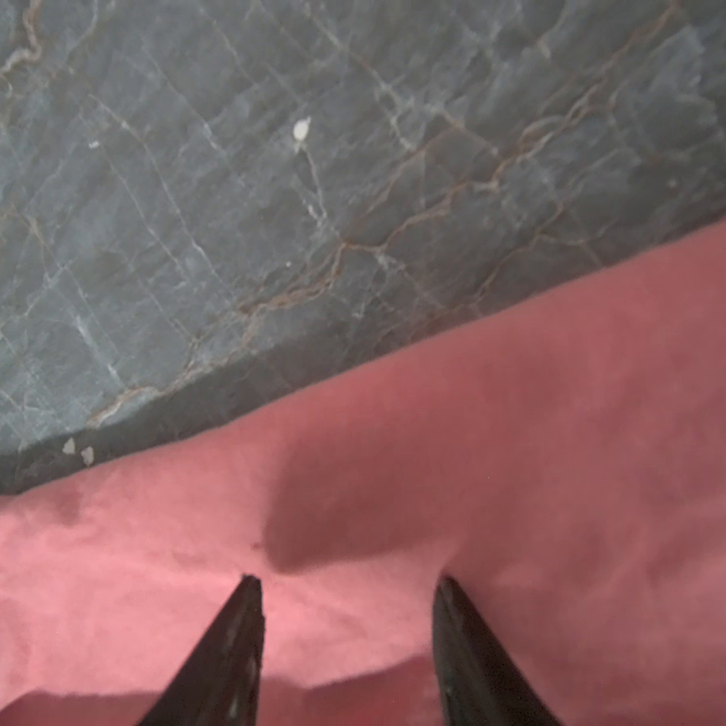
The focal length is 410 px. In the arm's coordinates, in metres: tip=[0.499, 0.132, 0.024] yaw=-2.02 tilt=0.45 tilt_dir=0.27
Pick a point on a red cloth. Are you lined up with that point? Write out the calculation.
Red cloth: pixel (723, 464)
Where the gripper would land: (348, 585)
Gap right in the picture ≈ 0.070 m
Gap up in the picture ≈ 0.036 m
Picture right, in the arm's axes = (cos(yaw), sin(yaw)) = (cos(-2.02), sin(-2.02)) = (-0.434, -0.901)
Picture up, in the arm's axes = (-sin(yaw), cos(yaw)) = (0.901, -0.434)
Move = gap right × picture right + gap up × picture up = 0.070 × (-0.434, -0.901) + 0.036 × (0.901, -0.434) = (0.002, -0.079) m
New position = tip + move = (0.499, 0.132) + (0.002, -0.079) = (0.501, 0.053) m
Distance to move = √(0.002² + (-0.079)²) = 0.079 m
Lined up (within 0.02 m)? 0.079 ≥ 0.02, so no
